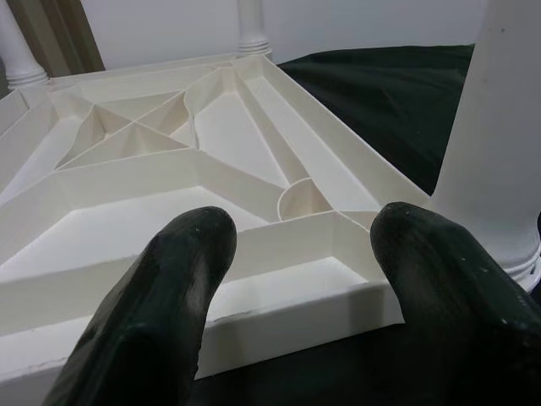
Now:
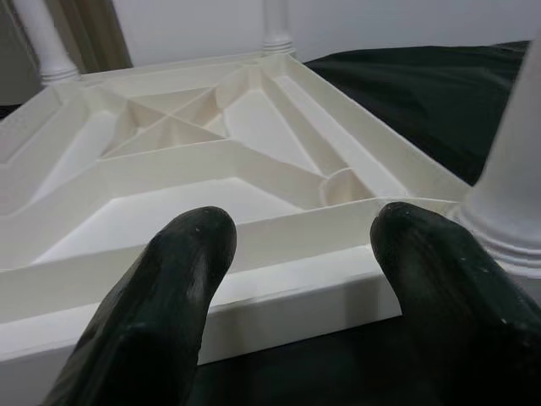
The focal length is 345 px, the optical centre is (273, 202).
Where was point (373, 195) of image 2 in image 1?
[330, 208]
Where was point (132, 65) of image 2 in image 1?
[104, 68]
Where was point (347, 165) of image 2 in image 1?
[307, 174]
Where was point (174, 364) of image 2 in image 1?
on the gripper
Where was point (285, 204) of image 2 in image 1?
[248, 214]
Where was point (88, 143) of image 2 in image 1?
[53, 151]
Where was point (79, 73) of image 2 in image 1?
[48, 76]
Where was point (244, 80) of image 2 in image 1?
[218, 83]
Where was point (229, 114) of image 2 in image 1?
[201, 119]
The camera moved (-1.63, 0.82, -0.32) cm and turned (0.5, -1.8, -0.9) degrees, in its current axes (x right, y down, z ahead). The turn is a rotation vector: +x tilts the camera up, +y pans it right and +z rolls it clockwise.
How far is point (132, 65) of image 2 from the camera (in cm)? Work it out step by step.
In image 1: (104, 68)
Lens distortion: small
Without the rotation = (104, 68) rotated by (-0.5, 1.8, 0.9) degrees = (120, 71)
Disparity in x = 120 − 132 = -12 px
Pixels from centre = 120 − 273 = -153 px
Depth = (focal length × move right − pixels from centre × move ahead) / disparity = (345 × (-1.63) − (-153) × (-0.32)) / (-12) = (-562.35 − 48.96) / (-12) = -611.31 / (-12) = 50.9 cm
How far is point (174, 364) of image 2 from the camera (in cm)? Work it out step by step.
In image 1: it moves with the camera, so can't triangulate
Depth by eye ≈ 6.0 cm
